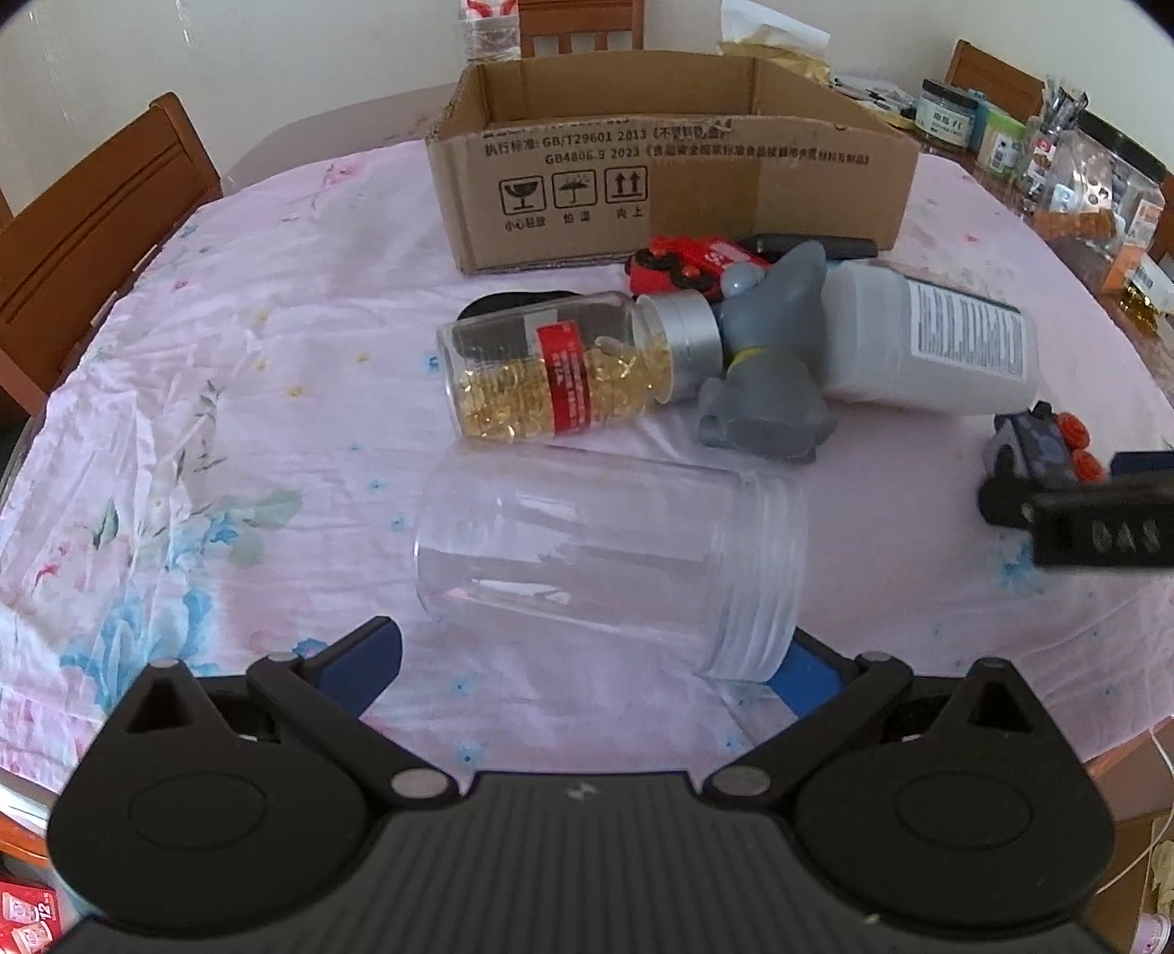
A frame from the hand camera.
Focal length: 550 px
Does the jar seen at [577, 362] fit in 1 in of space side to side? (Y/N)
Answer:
N
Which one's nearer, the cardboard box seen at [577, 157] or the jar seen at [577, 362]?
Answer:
Pretty sure it's the jar.
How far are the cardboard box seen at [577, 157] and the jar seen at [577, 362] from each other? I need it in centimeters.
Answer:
roughly 12.0 cm
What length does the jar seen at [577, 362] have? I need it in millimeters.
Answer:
I make the jar seen at [577, 362] about 90 mm.
